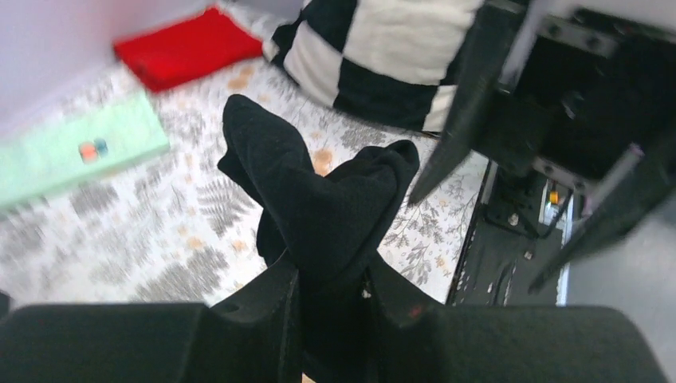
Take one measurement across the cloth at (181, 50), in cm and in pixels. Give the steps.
True size ≈ 23.3 cm
Opposite edges: (130, 69), (241, 29)
Size in pixels = sqrt((241 - 130)^2 + (69 - 29)^2) = 118 px
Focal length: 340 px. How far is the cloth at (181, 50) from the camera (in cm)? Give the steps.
Depth = focal length * true size / size in pixels = 340 * 23.3 / 118 = 67.1 cm
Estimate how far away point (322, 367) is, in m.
0.110
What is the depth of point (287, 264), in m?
0.106
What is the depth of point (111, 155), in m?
0.519
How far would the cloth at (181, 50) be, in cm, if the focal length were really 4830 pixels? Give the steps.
Depth = focal length * true size / size in pixels = 4830 * 23.3 / 118 = 953.7 cm
